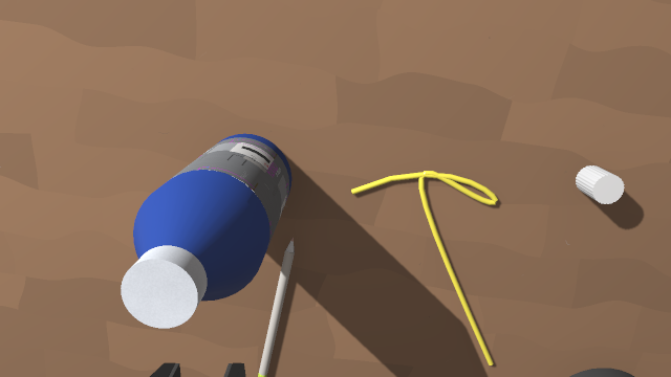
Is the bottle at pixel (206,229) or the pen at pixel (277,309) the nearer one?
bottle
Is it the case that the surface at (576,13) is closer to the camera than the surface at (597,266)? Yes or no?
Yes
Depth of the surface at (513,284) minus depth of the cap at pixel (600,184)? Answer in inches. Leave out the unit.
2.0
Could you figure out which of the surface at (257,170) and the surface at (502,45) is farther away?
surface at (502,45)
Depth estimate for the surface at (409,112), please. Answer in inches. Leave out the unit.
13.3
